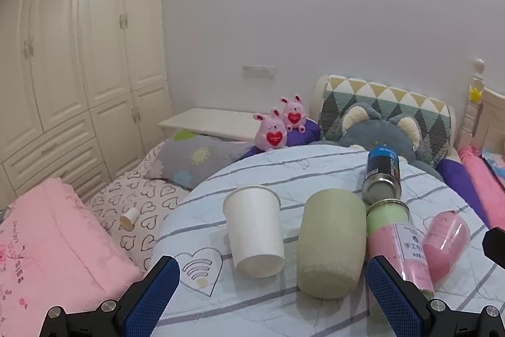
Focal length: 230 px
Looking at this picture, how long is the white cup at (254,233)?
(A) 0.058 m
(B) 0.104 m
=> B
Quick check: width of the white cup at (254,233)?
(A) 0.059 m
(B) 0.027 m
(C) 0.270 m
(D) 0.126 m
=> A
